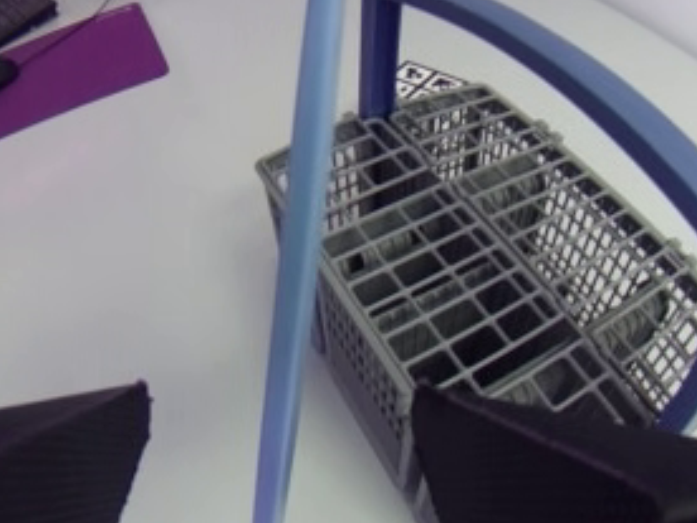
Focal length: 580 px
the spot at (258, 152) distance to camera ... 48 cm.
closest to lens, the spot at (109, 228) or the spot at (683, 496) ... The spot at (683, 496).
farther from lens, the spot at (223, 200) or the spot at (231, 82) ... The spot at (231, 82).
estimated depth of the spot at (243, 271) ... 40 cm.
